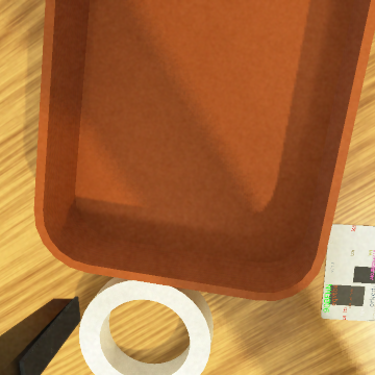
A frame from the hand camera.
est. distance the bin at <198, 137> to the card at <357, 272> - 0.174 m
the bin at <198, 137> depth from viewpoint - 0.344 m
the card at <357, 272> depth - 0.351 m
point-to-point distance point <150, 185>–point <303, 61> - 0.155 m
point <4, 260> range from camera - 0.397 m
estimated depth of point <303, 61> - 0.319 m
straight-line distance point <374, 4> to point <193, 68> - 0.137 m
